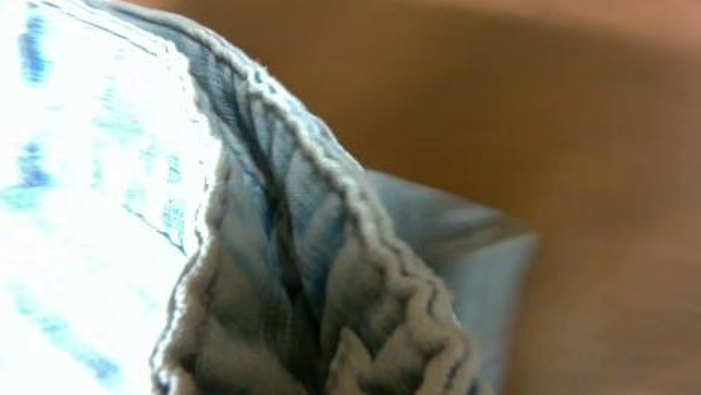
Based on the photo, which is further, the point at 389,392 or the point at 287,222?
the point at 287,222

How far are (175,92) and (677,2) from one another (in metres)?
0.128

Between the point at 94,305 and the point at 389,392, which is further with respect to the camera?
the point at 94,305

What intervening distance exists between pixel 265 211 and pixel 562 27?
93 mm

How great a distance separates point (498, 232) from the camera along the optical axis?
139mm

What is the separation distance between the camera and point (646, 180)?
125 mm

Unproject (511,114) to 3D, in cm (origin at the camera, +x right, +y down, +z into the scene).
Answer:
(4.5, -2.3, 13.6)

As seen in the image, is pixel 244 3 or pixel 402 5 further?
pixel 244 3

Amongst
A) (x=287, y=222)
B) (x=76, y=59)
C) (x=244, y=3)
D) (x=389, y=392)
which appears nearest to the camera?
(x=389, y=392)

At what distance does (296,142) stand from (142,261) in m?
0.108

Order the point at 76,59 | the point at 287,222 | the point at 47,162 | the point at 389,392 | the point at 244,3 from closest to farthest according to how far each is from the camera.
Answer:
the point at 389,392 → the point at 287,222 → the point at 76,59 → the point at 244,3 → the point at 47,162

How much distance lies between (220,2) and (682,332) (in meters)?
0.174

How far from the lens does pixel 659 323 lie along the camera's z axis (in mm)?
126

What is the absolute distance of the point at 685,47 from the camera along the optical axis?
0.119 metres

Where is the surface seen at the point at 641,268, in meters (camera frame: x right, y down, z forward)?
(0.076, 0.019, 0.126)

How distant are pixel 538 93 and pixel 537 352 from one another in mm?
73

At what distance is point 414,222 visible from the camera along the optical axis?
0.146 metres

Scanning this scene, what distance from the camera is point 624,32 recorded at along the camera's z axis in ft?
0.407

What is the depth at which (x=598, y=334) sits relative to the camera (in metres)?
0.131

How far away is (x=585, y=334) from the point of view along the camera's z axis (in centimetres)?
13.3

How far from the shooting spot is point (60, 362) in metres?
0.204

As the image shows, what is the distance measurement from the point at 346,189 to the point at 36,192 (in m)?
0.158

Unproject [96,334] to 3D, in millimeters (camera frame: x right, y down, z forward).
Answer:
(-102, 55, 194)
